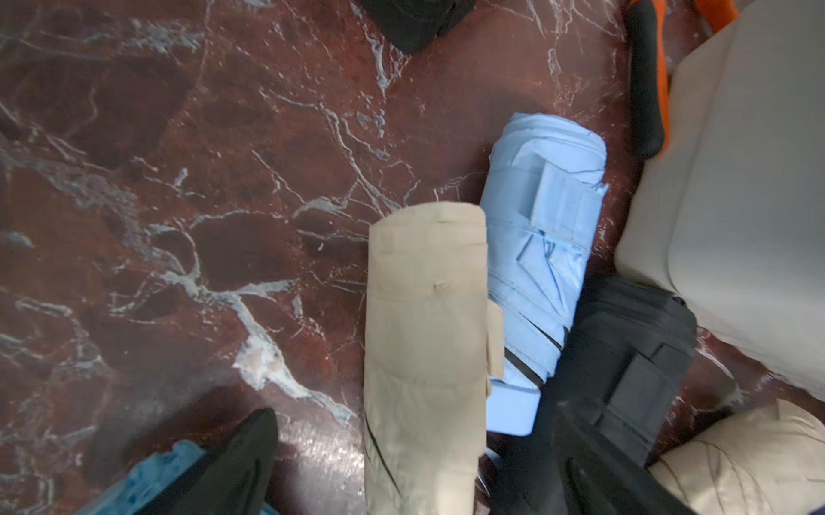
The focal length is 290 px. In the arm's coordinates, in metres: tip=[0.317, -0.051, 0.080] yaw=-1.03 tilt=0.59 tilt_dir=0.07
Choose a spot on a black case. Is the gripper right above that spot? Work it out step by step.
Black case: at (628, 352)
Where the gripper would land: (402, 403)
Gap right in the picture ≈ 0.123 m
Gap up in the picture ≈ 0.007 m
Picture right, in the arm's axes = (cos(yaw), sin(yaw)) = (cos(-1.03), sin(-1.03)) = (0.515, -0.857)
Picture up, in the arm's axes = (-sin(yaw), cos(yaw)) = (0.857, 0.515)
Move = gap right × picture right + gap up × picture up = 0.123 × (0.515, -0.857) + 0.007 × (0.857, 0.515) = (0.069, -0.102) m
Goal = tip + move = (0.317, -0.051) + (0.069, -0.102) = (0.386, -0.153) m
Distance to move = √(0.069² + (-0.102)²) = 0.123 m
Lined up (within 0.02 m)? 0.123 ≥ 0.02, so no
